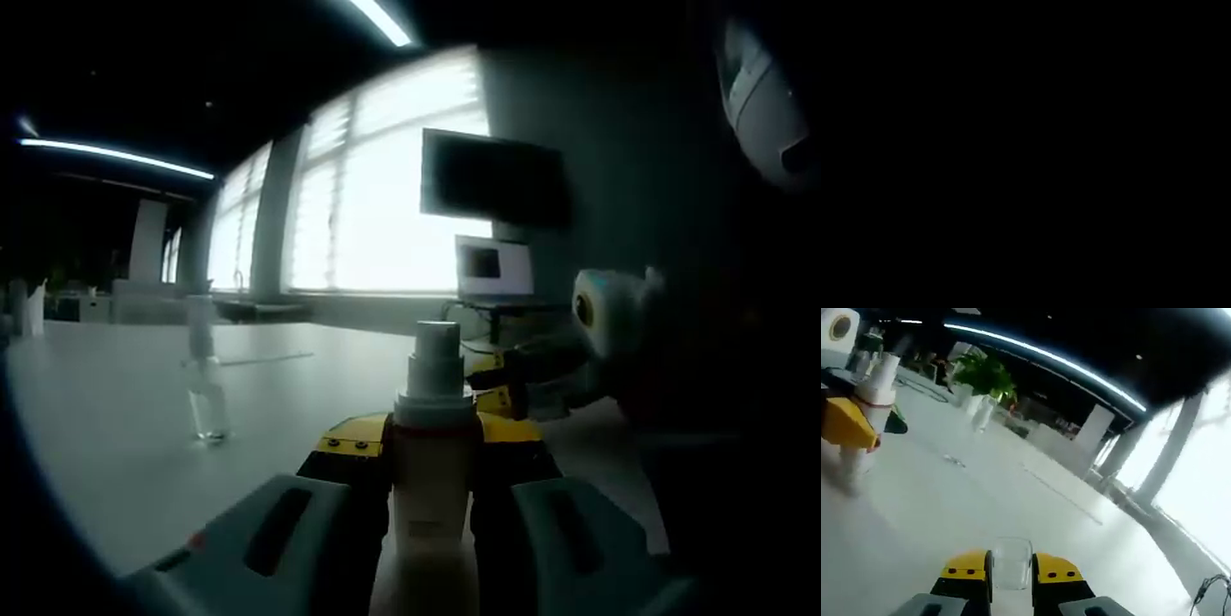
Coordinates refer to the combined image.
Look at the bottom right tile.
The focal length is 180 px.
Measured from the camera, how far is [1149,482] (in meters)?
2.062

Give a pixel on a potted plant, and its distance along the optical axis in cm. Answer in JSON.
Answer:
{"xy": [986, 378], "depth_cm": 79.8}

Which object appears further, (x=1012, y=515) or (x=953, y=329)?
(x=953, y=329)

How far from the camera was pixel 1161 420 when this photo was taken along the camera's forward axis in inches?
112.31

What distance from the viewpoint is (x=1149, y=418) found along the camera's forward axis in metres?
3.585

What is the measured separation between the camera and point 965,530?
0.169m

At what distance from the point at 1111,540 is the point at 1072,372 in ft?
14.852

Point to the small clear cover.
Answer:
[1012, 556]

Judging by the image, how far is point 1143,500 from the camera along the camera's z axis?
6.441 feet

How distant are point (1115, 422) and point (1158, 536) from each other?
460.6cm

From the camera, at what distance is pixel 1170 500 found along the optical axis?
1.428 metres

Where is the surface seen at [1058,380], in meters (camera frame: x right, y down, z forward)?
(0.920, -2.288, 4.796)

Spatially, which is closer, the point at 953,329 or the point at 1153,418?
the point at 1153,418

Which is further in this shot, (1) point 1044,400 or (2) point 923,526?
(1) point 1044,400

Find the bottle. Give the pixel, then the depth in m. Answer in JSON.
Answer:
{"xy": [878, 387], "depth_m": 0.086}

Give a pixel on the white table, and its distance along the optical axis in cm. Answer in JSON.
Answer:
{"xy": [905, 536], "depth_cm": 11.4}

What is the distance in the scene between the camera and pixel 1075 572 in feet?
0.261

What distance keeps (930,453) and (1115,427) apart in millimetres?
5790

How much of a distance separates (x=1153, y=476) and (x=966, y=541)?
102.35 inches

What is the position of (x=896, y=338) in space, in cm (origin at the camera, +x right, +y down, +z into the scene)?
(-370.4, -361.9, 349.5)

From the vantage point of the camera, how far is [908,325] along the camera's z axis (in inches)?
139.30
